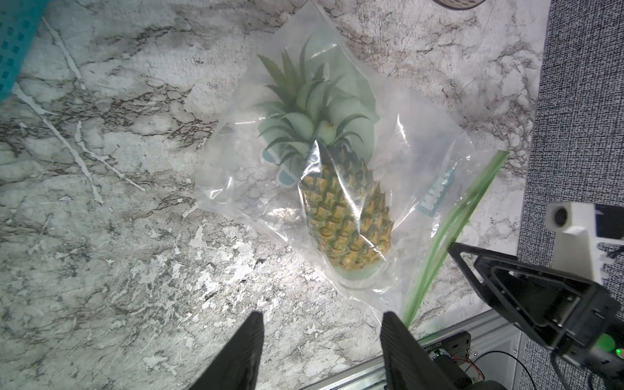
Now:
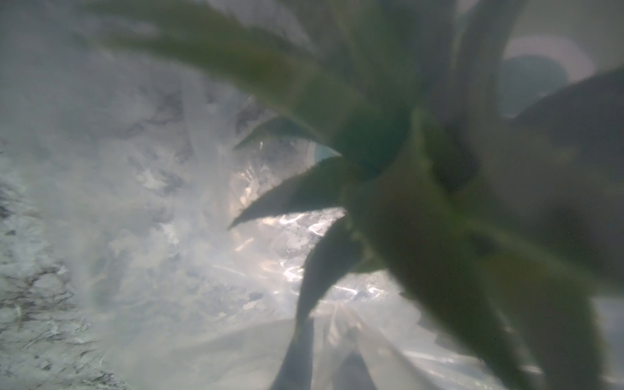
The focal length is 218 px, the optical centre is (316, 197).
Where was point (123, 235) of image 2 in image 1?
[137, 263]
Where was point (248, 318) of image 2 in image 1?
[206, 316]
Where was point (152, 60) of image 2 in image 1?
[157, 187]
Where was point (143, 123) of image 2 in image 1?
[152, 209]
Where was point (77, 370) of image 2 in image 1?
[93, 377]
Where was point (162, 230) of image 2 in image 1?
[156, 257]
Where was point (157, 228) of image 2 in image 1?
[154, 256]
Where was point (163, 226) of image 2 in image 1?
[157, 255]
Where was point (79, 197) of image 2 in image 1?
[121, 245]
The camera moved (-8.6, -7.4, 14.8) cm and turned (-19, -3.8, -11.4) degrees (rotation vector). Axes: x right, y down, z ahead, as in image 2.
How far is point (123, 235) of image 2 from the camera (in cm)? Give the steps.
In image 1: (137, 263)
Lens distortion: small
Corrected for the turn = (137, 263) rotated by (19, 3.8, 11.4) degrees = (161, 155)
Shift in y = 155 − 235 = -80 px
Pixels from centre = 155 − 197 = -42 px
Depth = (focal length × move down − pixels from centre × move ahead) / shift = (218 × (-7.4) − (-42) × 14.8) / (-80) = (-1613.2 − (-621.6)) / (-80) = -991.6 / (-80) = 12.4 cm
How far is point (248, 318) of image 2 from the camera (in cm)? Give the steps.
In image 1: (206, 316)
Lens distortion: small, but non-square pixels can throw off triangulation
Estimated depth ≈ 17.0 cm
